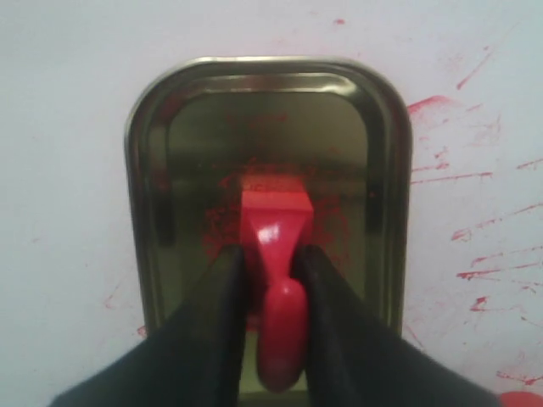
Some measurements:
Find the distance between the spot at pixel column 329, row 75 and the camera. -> Looks like 129 millimeters.
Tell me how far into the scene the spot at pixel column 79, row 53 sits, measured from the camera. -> 124 millimeters or so.
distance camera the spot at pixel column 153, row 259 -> It's roughly 141 millimeters from the lens.
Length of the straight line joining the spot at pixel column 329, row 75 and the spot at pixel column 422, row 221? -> It's about 59 millimeters.
